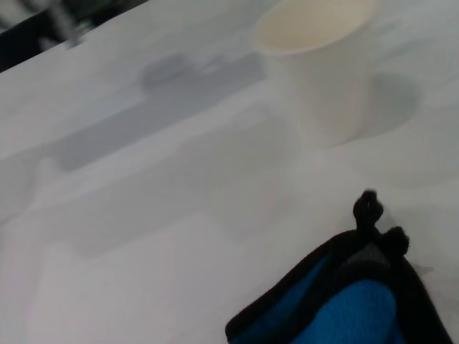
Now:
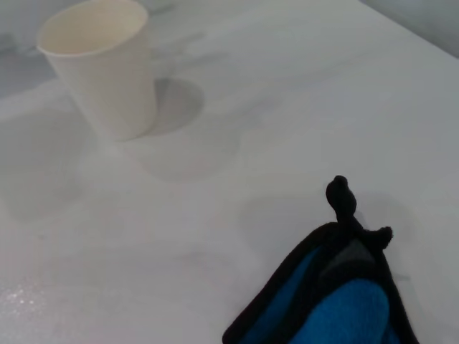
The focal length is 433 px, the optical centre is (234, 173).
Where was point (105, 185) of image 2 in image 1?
[321, 196]
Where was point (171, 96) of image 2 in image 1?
[370, 92]
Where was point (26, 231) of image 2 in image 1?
[247, 249]
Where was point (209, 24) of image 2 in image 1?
[392, 12]
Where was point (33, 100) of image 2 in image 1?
[219, 113]
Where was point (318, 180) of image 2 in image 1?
out of view
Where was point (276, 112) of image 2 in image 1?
out of view
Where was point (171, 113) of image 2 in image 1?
[377, 111]
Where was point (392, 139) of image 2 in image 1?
out of view
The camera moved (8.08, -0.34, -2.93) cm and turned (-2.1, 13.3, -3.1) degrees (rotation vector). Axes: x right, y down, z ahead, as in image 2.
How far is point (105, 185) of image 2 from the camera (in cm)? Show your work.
Match in image 1: (321, 196)
Lens distortion: small
With the camera's turn undone = (321, 196) rotated by (2.1, -13.3, 3.1) degrees = (218, 182)
Disparity in x = 218 − 105 = 113 px
Pixels from centre = 218 − 234 = -16 px
Depth = (focal length × move right − pixels from centre × move ahead) / disparity = (433 × 8.08 − (-16) × (-2.93)) / 113 = (3498.64 − 46.88) / 113 = 3451.76 / 113 = 30.5 cm
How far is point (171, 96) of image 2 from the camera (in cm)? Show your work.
Match in image 1: (370, 92)
Lens distortion: small
With the camera's turn undone = (370, 92) rotated by (2.1, -13.3, 3.1) degrees = (270, 84)
Disparity in x = 270 − 171 = 99 px
Pixels from centre = 270 − 234 = 36 px
Depth = (focal length × move right − pixels from centre × move ahead) / disparity = (433 × 8.08 − 36 × (-2.93)) / 99 = (3498.64 − (-105.48)) / 99 = 3604.12 / 99 = 36.4 cm
